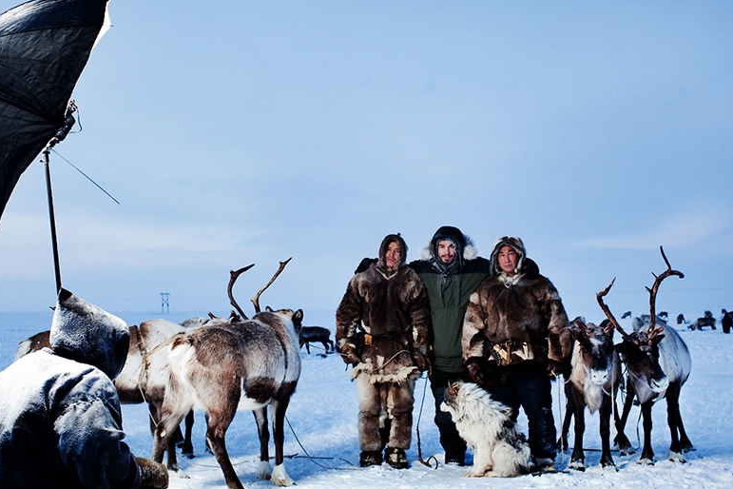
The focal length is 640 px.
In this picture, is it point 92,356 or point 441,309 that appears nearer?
point 92,356

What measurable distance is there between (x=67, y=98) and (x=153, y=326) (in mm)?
4801

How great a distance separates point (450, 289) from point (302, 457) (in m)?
2.48

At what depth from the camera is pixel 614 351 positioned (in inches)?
265

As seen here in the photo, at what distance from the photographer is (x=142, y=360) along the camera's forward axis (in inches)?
272

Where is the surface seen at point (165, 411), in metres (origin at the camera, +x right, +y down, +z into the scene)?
(-1.68, 1.39, 5.34)

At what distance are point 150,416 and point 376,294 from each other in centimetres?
249

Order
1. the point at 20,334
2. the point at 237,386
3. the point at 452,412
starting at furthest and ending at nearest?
the point at 20,334 > the point at 452,412 > the point at 237,386

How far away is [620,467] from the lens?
6.18 m

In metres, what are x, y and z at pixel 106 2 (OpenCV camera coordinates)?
(-1.30, -1.21, 3.18)

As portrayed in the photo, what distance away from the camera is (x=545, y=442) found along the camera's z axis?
241 inches

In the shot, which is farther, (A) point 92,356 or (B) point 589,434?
(B) point 589,434

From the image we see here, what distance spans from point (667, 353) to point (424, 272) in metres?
2.80

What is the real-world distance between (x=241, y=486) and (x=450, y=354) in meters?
2.55

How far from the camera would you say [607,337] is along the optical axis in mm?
6651

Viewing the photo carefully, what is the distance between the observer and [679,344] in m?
7.33

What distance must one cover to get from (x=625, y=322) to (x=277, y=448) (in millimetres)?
42146

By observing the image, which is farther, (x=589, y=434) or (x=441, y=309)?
(x=589, y=434)

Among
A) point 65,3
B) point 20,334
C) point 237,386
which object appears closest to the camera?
point 65,3

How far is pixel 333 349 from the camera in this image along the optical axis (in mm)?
27608

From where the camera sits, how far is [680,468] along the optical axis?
19.6 ft

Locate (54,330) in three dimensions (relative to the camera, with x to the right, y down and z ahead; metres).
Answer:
(-1.08, 0.30, 2.20)

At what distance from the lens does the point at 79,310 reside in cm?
222
